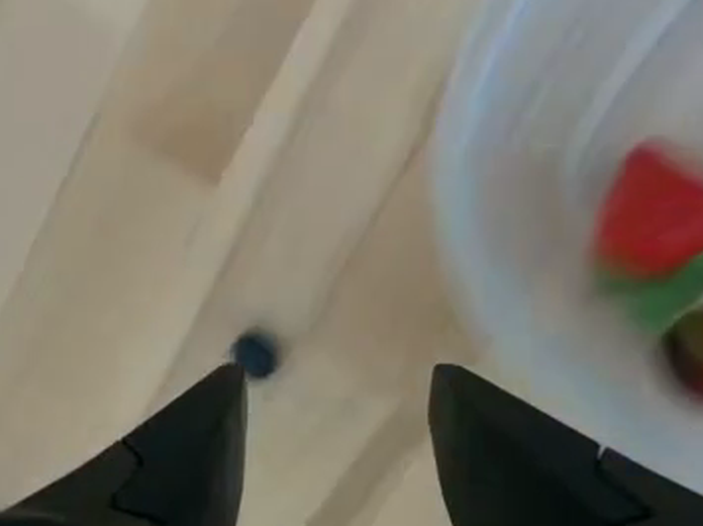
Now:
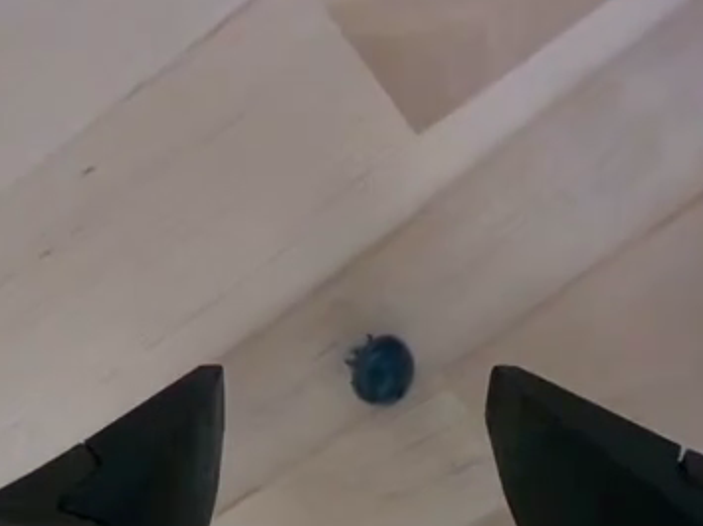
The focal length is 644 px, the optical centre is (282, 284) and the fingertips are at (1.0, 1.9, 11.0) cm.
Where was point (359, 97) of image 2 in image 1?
[170, 181]
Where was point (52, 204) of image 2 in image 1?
[23, 327]
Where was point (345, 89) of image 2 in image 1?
[160, 180]
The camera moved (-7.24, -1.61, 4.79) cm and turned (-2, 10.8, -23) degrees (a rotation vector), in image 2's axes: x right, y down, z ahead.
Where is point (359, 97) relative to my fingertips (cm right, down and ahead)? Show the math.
Same point in image 1: (170, 181)
Lens distortion: small
With the camera's turn undone = (170, 181) rotated by (2, -10.8, 23) degrees = (99, 91)
Shift in x = 99 − 359 = -260 px
Pixels from centre = 99 − 282 = -183 px
Depth = (focal length × move right − pixels from centre × move ahead) ÷ shift = (644 × (-7.24) − (-183) × 4.79) ÷ (-260) = (-4662.56 − (-876.57)) ÷ (-260) = -3785.99 ÷ (-260) = 14.6 cm
Right of the camera = (x − centre x) × depth ÷ focal length = (359 − 282) × 14.6 ÷ 644 = 1.7 cm
Down from the camera = (y − centre y) × depth ÷ focal length = (97 − 284) × 14.6 ÷ 644 = -4.2 cm
From the fingertips = (right, down, depth) − fingertips = (1.7, -4.2, 14.6) − (1.0, 1.9, 11.0) = (0.7, -6.1, 3.6) cm
Is that point where the fingertips would close? no
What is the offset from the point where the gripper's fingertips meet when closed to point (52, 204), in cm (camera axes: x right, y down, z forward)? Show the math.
Same point in image 1: (23, 327)
Lens distortion: small
With the camera's turn undone = (23, 327) rotated by (2, -10.8, 23) degrees = (-120, 167)
Shift in x = -120 − 52 = -172 px
Pixels from centre = -120 − 282 = -402 px
Depth = (focal length × move right − pixels from centre × move ahead) ÷ shift = (644 × (-7.24) − (-402) × 4.79) ÷ (-172) = (-4662.56 − (-1925.58)) ÷ (-172) = -2736.98 ÷ (-172) = 15.9 cm
Right of the camera = (x − centre x) × depth ÷ focal length = (52 − 282) × 15.9 ÷ 644 = -5.7 cm
Down from the camera = (y − centre y) × depth ÷ focal length = (204 − 284) × 15.9 ÷ 644 = -2.0 cm
From the fingertips = (right, down, depth) − fingertips = (-5.7, -2.0, 15.9) − (1.0, 1.9, 11.0) = (-6.7, -3.9, 4.9) cm
Is that point where the fingertips would close? no
